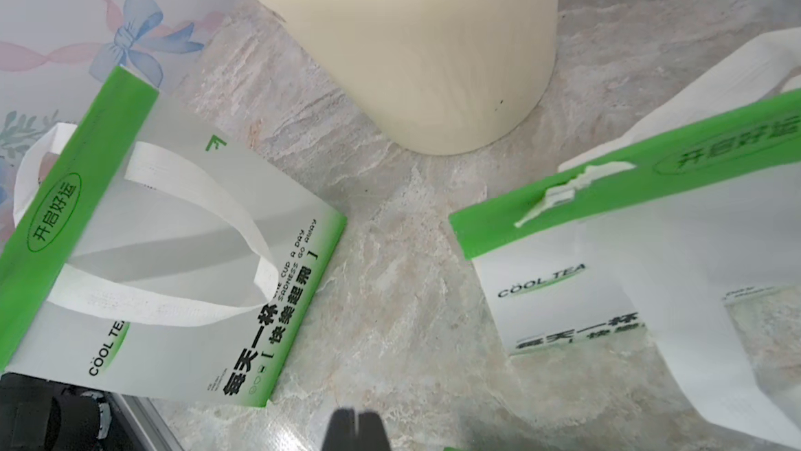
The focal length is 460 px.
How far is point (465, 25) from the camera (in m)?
0.316
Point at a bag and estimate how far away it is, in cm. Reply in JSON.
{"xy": [698, 214], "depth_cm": 18.2}
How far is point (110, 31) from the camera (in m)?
0.688
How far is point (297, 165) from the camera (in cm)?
57.6
